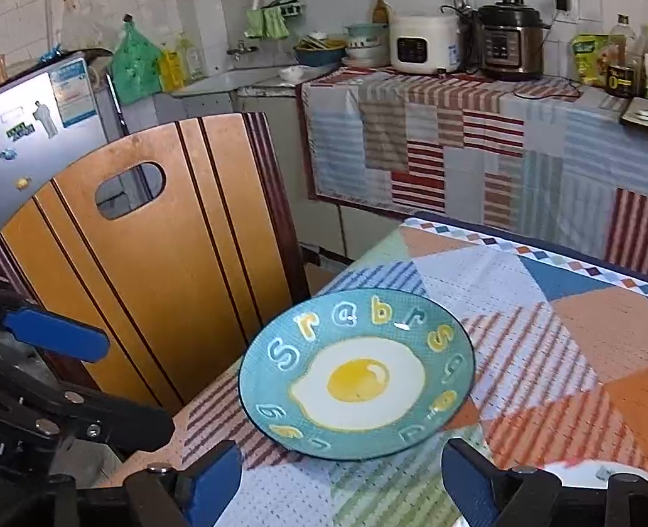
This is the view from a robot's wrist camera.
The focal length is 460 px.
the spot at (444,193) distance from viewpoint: 1.41 m.
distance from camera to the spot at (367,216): 1.66 m.
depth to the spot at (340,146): 1.58 m.
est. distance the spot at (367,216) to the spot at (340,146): 0.27 m.
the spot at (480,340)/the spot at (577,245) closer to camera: The spot at (480,340).
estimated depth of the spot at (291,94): 1.60 m.
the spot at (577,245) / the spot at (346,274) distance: 0.93 m.
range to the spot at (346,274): 0.54 m.
